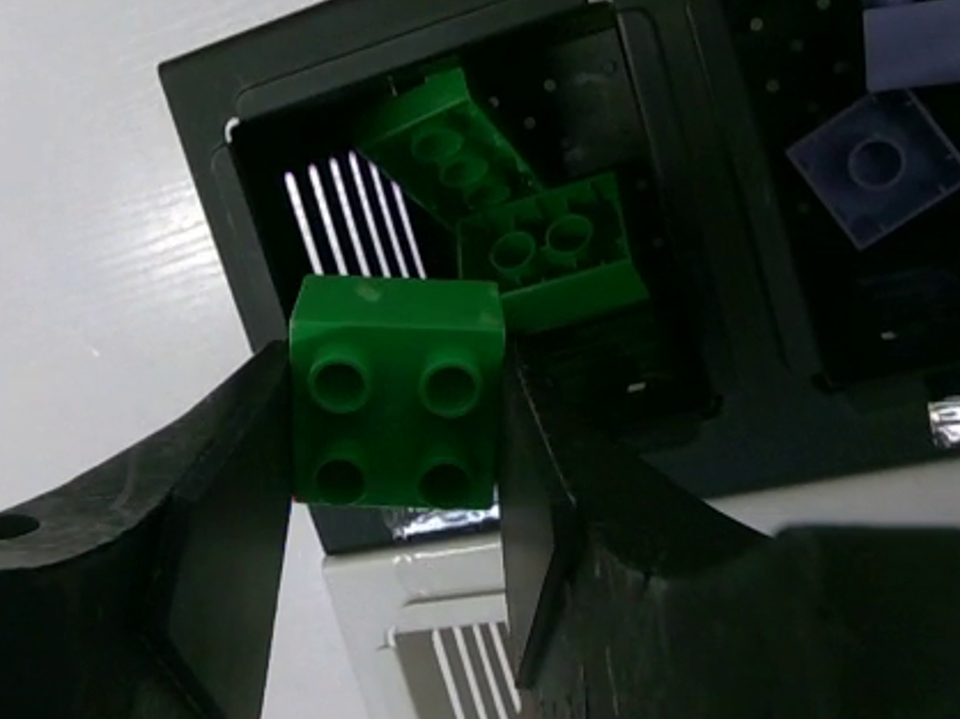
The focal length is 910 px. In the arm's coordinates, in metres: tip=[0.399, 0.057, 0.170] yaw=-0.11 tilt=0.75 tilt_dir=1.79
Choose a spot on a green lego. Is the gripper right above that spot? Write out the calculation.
Green lego: at (393, 357)
Where the gripper would land: (395, 364)
Gap right in the image ~ 0.004 m
Gap up in the image ~ 0.006 m
Image right, in the arm's axes = (cos(yaw), sin(yaw)) = (cos(-0.11), sin(-0.11)) = (0.994, -0.110)
Image up, in the arm's axes = (-sin(yaw), cos(yaw)) = (0.110, 0.994)
Move = gap right * image right + gap up * image up = 0.004 * (0.994, -0.110) + 0.006 * (0.110, 0.994) = (0.005, 0.006) m
New position = tip + move = (0.399, 0.057) + (0.005, 0.006) = (0.404, 0.063) m
Length of the move = sqrt(0.005**2 + 0.006**2) = 0.008 m
Lined up (within 0.02 m)? 0.008 < 0.02, so yes
